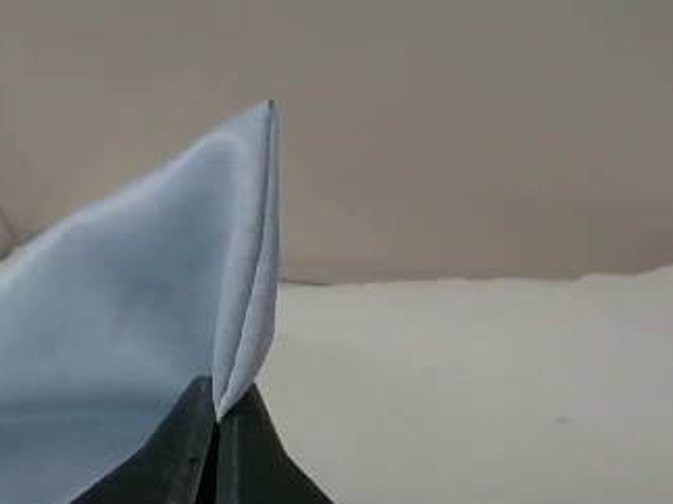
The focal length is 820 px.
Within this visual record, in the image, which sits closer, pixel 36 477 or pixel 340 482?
pixel 36 477

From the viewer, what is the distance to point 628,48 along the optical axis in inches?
23.53

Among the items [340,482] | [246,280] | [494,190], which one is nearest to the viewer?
[246,280]

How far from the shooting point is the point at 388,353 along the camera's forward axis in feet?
1.939

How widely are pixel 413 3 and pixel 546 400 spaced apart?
0.996 feet

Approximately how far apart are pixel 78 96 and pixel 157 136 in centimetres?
9.0

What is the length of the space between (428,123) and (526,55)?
10.4 centimetres

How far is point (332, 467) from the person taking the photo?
53.3cm

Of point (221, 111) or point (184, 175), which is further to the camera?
point (221, 111)

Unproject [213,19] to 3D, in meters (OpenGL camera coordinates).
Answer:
(-0.104, 0.195, -0.690)

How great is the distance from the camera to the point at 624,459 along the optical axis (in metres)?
0.500

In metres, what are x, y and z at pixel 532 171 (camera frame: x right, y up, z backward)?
(0.161, 0.066, -0.700)

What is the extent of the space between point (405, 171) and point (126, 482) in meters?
0.664

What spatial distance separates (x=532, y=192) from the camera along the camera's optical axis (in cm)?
71.5

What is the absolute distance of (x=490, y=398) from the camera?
0.544 meters

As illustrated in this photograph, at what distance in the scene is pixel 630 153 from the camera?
65.7 centimetres

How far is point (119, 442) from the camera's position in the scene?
168 millimetres

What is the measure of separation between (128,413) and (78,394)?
0.011 metres

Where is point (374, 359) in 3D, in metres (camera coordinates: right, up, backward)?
(0.026, -0.077, -0.588)

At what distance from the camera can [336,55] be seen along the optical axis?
2.220 feet

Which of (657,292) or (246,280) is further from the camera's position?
(657,292)

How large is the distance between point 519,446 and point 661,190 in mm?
271

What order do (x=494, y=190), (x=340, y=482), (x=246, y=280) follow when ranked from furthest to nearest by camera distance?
(x=494, y=190)
(x=340, y=482)
(x=246, y=280)
